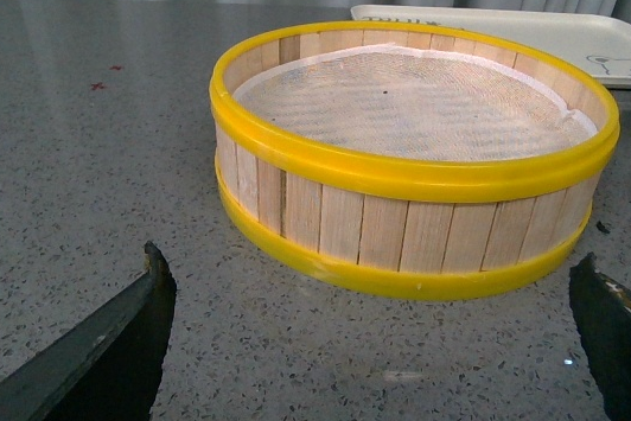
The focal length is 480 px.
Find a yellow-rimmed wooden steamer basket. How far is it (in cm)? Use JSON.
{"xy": [369, 222], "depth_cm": 18.8}
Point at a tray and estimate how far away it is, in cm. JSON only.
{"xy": [625, 56], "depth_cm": 56.7}
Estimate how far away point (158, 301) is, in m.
0.088
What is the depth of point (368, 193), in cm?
18.1
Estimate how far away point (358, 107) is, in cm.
31.2
